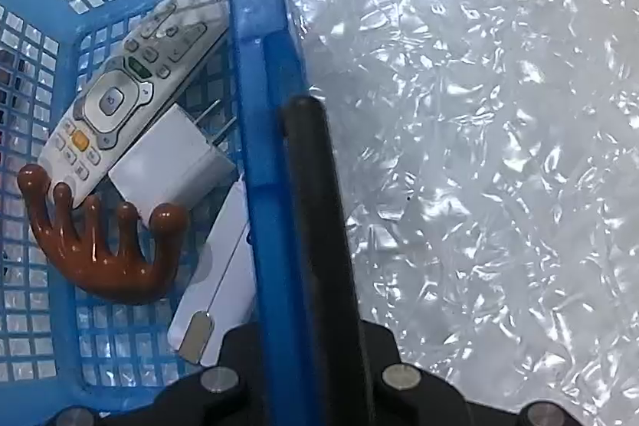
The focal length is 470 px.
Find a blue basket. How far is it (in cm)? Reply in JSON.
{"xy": [260, 11], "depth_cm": 8.6}
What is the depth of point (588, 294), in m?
0.177
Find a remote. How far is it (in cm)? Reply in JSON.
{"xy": [133, 96], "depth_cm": 20.3}
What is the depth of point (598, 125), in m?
0.196
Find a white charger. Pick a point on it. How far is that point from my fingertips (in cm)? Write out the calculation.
Where the fingertips would meet: pixel (308, 293), depth ≈ 12.9 cm
White charger: pixel (172, 168), depth ≈ 19.2 cm
Ahead = object depth - fingertip depth = 19.2 - 12.9 = 6.3 cm
Right of the fingertips ≈ -5.7 cm
Down from the fingertips ≈ -3.5 cm
Straight-line distance = sqrt(ahead^2 + right^2 + down^2) = sqrt(6.3^2 + (-5.7)^2 + (-3.5)^2) = 9.2 cm
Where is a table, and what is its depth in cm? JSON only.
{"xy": [532, 103], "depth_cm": 20.6}
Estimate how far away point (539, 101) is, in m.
0.205
